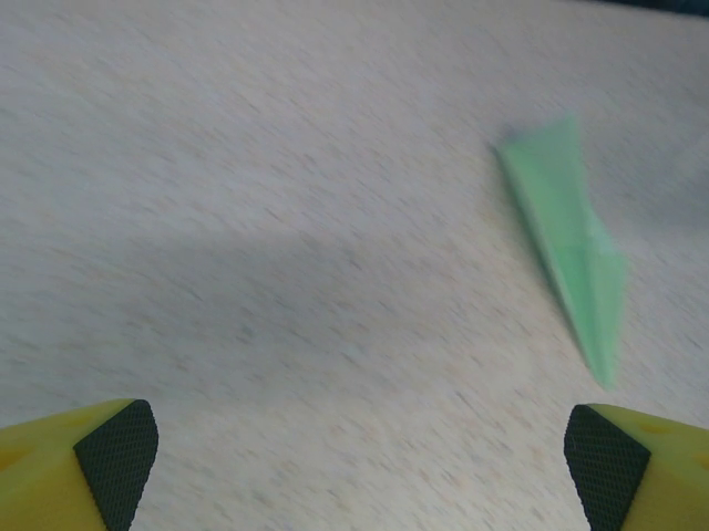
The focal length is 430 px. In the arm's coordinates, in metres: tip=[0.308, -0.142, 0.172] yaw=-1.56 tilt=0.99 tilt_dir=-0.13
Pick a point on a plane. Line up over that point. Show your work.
Plane: at (571, 243)
Spot straight below the gripper: (302, 467)
Error right in the picture: about 0.196 m
Error up in the picture: about 0.161 m
Picture right, in the arm's axes = (cos(yaw), sin(yaw)) = (cos(-1.56), sin(-1.56)) = (0.011, -1.000)
Picture up, in the arm's axes = (-sin(yaw), cos(yaw)) = (1.000, 0.011)
Move = error right * picture right + error up * picture up = 0.196 * (0.011, -1.000) + 0.161 * (1.000, 0.011) = (0.163, -0.194) m
Goal = tip + move = (0.308, -0.142) + (0.163, -0.194) = (0.471, -0.336) m
Length of the move = sqrt(0.163^2 + (-0.194)^2) = 0.253 m
Already lined up (within 0.02 m)? 0.253 >= 0.02, so no
